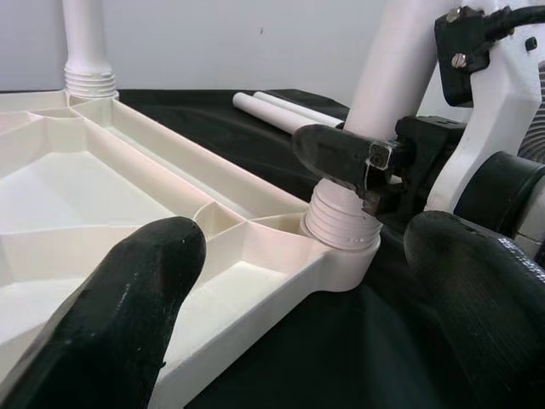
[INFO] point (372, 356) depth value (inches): 7.5
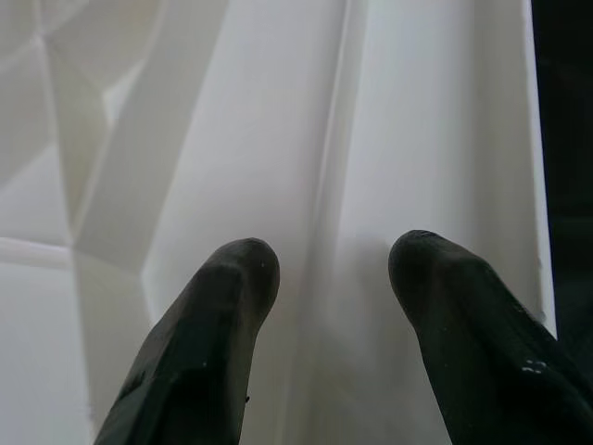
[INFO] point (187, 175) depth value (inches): 5.9
